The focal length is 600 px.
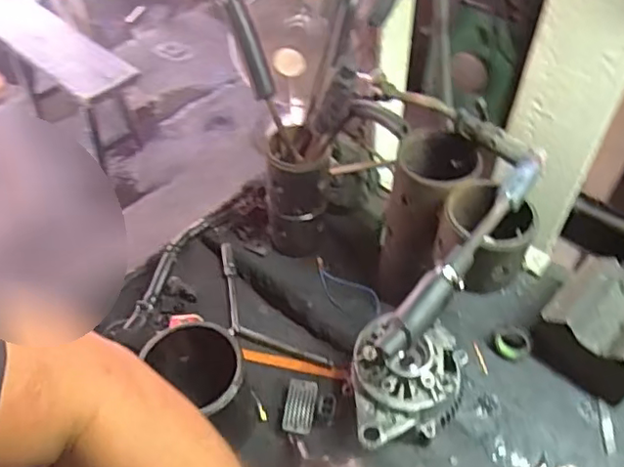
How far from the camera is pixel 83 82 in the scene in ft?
6.902

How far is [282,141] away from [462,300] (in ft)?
1.008

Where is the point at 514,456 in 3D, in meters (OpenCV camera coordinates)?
(0.224, 0.247, 0.662)

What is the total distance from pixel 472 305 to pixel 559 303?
11.4 cm

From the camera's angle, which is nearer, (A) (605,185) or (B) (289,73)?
(A) (605,185)

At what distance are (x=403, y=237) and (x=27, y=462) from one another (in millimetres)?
458

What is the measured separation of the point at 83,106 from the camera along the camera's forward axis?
2.191m

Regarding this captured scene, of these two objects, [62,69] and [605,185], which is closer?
[605,185]

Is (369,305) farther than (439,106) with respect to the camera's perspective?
Yes

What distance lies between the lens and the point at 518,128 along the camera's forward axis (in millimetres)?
870

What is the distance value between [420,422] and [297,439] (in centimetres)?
14.0

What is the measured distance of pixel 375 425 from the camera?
625 mm

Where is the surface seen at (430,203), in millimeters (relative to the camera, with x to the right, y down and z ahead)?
(125, -31, 630)

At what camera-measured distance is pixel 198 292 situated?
0.807 meters

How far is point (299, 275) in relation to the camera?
2.670 feet

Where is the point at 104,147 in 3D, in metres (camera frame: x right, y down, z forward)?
(-0.846, -0.352, 2.437)

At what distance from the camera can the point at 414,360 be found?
654 mm

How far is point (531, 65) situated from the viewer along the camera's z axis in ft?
2.656

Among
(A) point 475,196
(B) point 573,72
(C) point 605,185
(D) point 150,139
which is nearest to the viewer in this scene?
(A) point 475,196

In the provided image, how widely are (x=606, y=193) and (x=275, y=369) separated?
0.820 m

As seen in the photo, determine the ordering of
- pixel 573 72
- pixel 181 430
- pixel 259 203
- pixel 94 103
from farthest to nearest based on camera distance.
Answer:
pixel 94 103, pixel 259 203, pixel 573 72, pixel 181 430

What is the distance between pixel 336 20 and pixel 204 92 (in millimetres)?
2311

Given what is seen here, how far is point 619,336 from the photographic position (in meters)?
0.649
